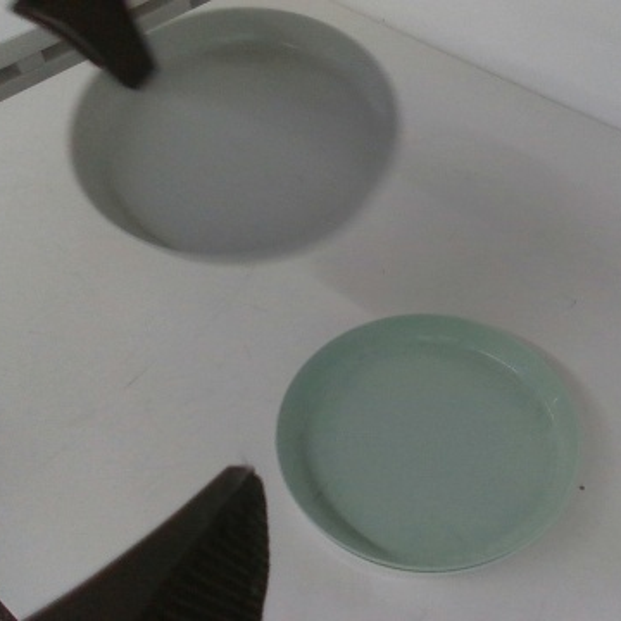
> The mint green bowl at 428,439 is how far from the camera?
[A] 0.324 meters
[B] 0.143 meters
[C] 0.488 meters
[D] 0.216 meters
[C] 0.488 meters
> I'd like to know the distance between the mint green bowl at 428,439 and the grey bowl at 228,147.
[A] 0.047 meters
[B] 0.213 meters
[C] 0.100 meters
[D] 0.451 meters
[B] 0.213 meters
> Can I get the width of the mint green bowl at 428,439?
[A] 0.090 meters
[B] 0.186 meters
[B] 0.186 meters
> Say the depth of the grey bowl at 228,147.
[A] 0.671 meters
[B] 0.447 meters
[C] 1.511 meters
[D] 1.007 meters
[B] 0.447 meters
